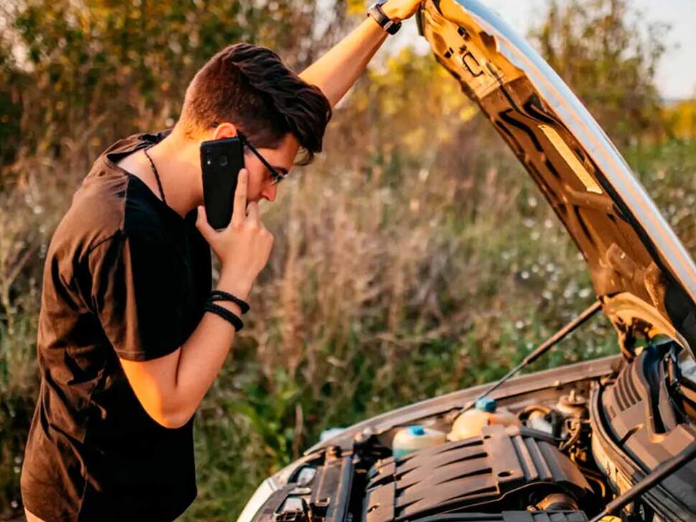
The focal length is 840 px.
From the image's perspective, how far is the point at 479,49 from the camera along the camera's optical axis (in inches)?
83.1

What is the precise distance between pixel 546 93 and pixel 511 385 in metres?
1.68

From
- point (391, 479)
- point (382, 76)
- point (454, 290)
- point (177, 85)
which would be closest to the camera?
point (391, 479)

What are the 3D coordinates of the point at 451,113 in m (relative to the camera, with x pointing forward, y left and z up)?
(9.04, -1.11, 1.58)

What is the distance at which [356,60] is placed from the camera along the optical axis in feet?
9.15

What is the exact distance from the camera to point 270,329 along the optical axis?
5.22 metres

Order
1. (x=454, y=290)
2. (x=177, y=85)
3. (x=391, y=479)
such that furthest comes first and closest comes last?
(x=177, y=85)
(x=454, y=290)
(x=391, y=479)

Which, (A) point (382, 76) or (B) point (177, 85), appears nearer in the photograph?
(B) point (177, 85)

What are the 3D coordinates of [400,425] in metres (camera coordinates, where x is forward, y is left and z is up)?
(3.10, -0.20, -0.61)

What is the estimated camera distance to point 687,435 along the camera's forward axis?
208cm

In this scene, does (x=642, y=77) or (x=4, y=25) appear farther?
(x=642, y=77)

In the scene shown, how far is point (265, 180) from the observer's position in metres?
2.04

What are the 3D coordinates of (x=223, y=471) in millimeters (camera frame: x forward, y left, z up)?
(4741, 701, -1187)

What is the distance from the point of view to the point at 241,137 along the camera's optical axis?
6.51ft

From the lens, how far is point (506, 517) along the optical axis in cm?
209

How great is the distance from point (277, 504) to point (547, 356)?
3.03 metres

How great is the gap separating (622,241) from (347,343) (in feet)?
10.3

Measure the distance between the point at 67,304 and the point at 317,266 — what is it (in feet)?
11.9

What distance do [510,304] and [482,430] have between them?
126 inches

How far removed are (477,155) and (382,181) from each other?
1502mm

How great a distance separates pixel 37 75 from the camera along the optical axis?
6.78 meters

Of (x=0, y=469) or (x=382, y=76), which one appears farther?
(x=382, y=76)

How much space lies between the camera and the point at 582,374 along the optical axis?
10.5 ft
